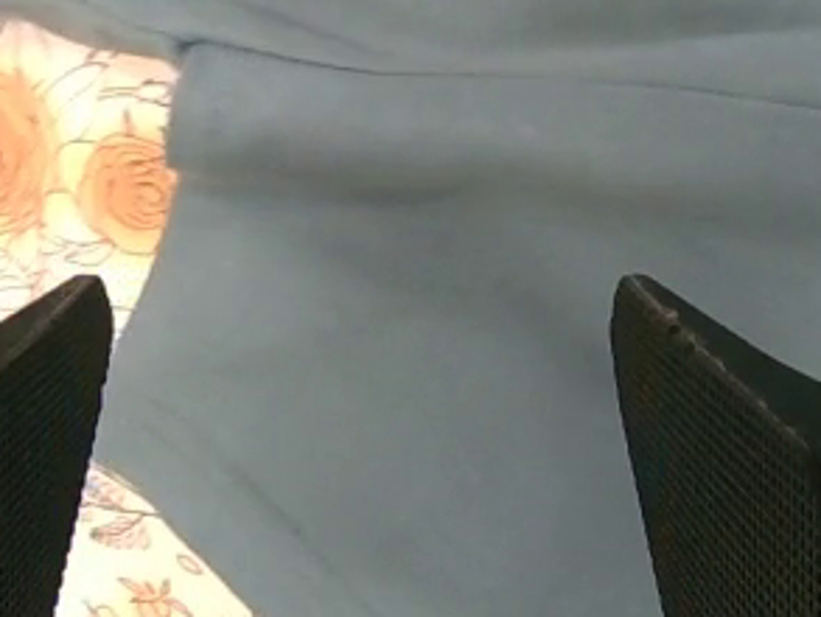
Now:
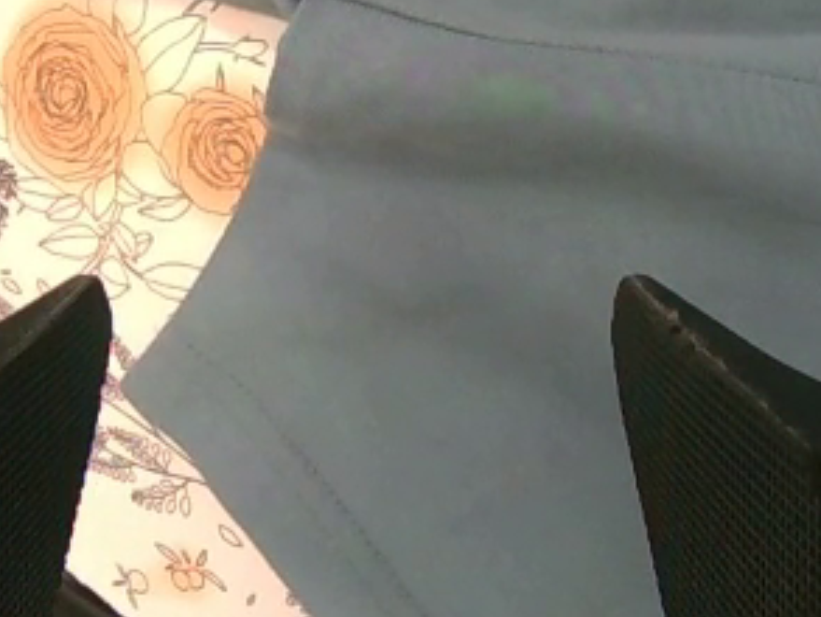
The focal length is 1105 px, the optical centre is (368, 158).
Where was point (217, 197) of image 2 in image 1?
[138, 239]
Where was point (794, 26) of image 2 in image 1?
[666, 32]
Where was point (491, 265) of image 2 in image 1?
[406, 283]
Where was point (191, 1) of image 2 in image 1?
[90, 51]
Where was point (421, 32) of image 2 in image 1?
[314, 64]
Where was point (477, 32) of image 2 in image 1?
[368, 60]
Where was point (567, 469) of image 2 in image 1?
[499, 471]
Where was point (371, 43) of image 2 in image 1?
[267, 79]
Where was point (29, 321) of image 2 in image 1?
on the gripper
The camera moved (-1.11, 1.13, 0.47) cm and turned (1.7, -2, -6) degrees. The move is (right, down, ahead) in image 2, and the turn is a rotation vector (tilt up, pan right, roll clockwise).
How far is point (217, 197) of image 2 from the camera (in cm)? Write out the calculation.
Match in image 1: (138, 239)
Lens distortion: small
Without the rotation = (138, 239) rotated by (-1.7, 2, 6) degrees = (169, 249)
Parallax in y = 249 - 197 = 52 px
Pixels from centre = 249 - 158 = 91 px
Depth = (focal length · move down - pixels from centre · move ahead) / parallax = (1105 · 1.13 - 91 · 0.47) / 52 = (1248.65 - 42.77) / 52 = 1205.88 / 52 = 23.2 cm
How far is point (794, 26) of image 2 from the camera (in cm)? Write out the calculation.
Match in image 1: (666, 32)
Lens distortion: small
Without the rotation = (666, 32) rotated by (-1.7, 2, 6) degrees = (717, 98)
Parallax in x = 717 - 794 = -77 px
Pixels from centre = 717 - 368 = 349 px
Depth = (focal length · move right - pixels from centre · move ahead) / parallax = (1105 · (-1.11) - 349 · 0.47) / (-77) = (-1226.55 - 164.03) / (-77) = -1390.58 / (-77) = 18.1 cm
